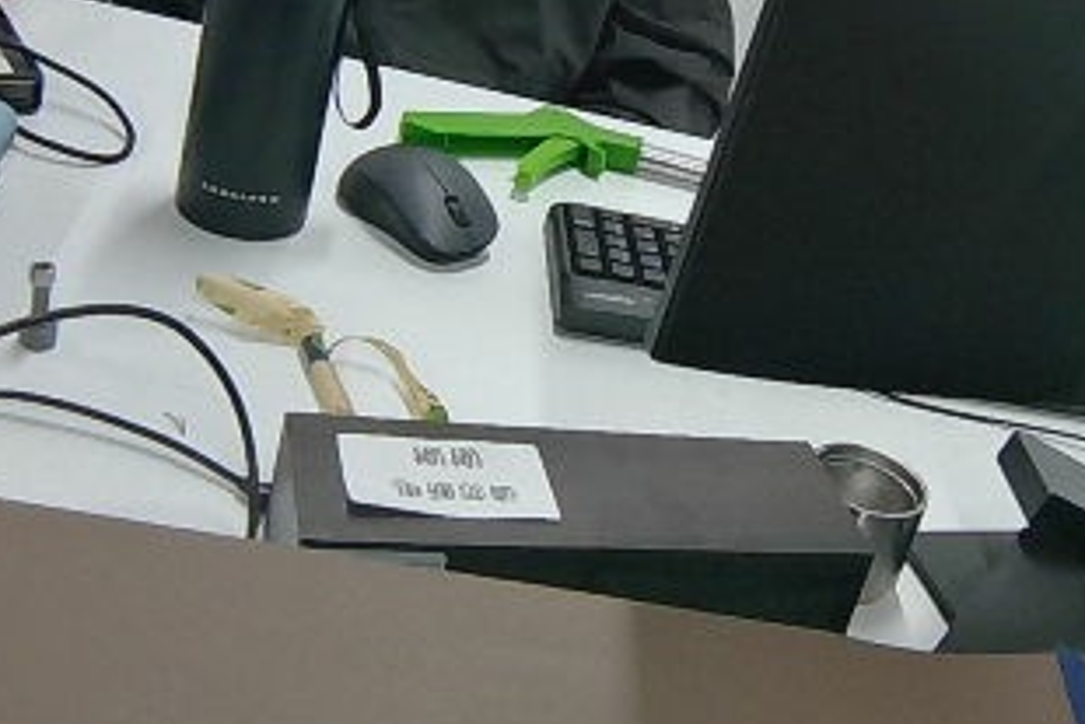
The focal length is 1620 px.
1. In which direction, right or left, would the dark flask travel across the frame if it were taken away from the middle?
left
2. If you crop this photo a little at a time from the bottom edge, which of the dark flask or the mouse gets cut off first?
the mouse
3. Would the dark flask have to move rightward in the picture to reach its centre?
yes
